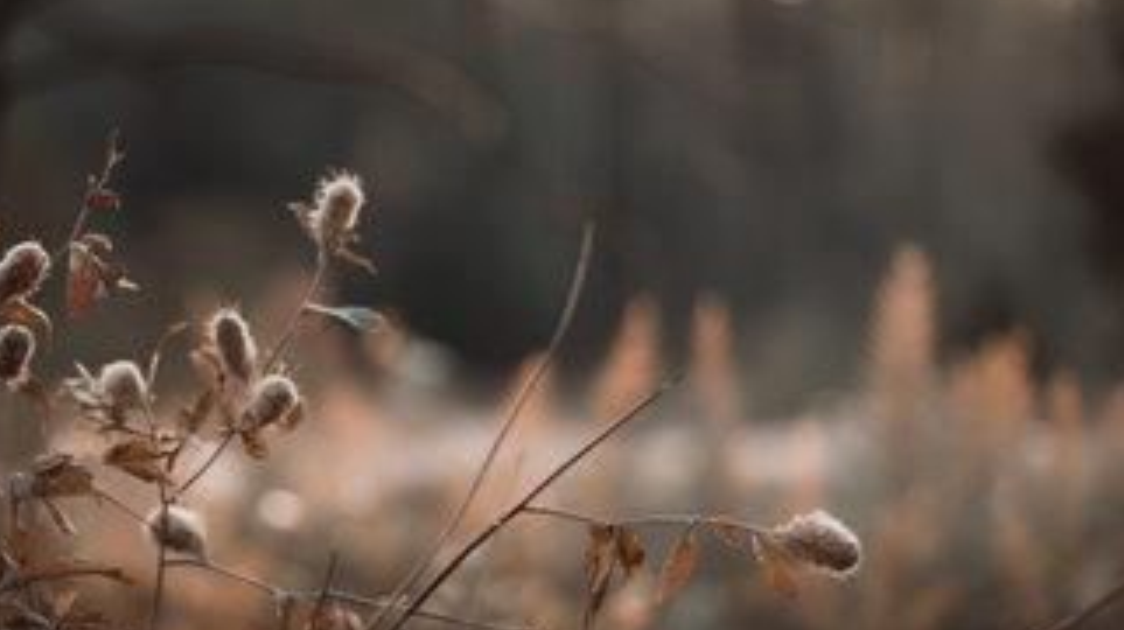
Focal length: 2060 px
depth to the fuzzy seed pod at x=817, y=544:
0.544 metres
